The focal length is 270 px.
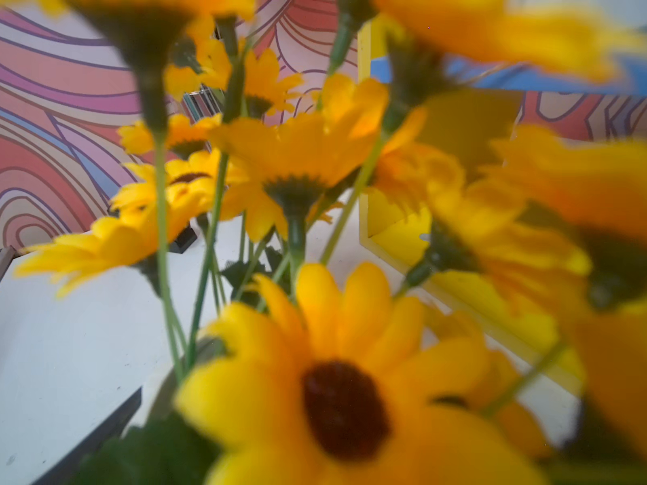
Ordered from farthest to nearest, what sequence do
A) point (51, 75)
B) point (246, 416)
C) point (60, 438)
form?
1. point (51, 75)
2. point (60, 438)
3. point (246, 416)

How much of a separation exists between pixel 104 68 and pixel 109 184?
148 mm

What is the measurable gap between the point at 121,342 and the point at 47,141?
31.5 centimetres

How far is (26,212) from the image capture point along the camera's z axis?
331 mm

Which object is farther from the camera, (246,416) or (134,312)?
(134,312)

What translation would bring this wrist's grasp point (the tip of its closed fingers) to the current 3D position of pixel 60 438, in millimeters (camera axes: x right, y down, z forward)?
(-150, 62, 53)

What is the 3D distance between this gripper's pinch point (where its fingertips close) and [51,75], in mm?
465

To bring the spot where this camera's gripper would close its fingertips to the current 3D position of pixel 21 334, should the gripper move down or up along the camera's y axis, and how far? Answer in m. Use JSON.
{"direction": "down", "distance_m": 0.027}

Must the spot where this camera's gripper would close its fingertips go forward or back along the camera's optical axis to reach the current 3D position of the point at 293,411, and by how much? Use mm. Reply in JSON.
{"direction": "back", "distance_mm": 37}

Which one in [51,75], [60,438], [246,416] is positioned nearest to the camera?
[246,416]

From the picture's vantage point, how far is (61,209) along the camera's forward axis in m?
0.35

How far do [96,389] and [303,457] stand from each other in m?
0.20

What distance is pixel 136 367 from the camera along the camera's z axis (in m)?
0.18

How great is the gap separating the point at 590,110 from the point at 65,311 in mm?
653

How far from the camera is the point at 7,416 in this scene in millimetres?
158

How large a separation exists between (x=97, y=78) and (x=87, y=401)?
0.38 m

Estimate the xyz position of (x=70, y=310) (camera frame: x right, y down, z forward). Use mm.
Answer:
(-241, 60, 229)

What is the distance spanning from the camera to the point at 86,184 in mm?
362

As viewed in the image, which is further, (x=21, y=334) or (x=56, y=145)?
(x=56, y=145)

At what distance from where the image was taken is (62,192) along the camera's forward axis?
34.8cm

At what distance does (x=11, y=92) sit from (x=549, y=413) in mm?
569

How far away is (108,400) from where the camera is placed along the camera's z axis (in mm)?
164

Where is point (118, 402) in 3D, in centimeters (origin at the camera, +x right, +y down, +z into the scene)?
(-13.5, 9.8, 16.3)

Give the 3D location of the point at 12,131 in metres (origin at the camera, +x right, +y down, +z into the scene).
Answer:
(-0.396, -0.133, 0.298)

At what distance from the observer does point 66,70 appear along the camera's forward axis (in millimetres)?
309

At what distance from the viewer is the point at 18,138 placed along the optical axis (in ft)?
0.99

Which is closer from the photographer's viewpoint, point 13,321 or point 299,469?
point 299,469
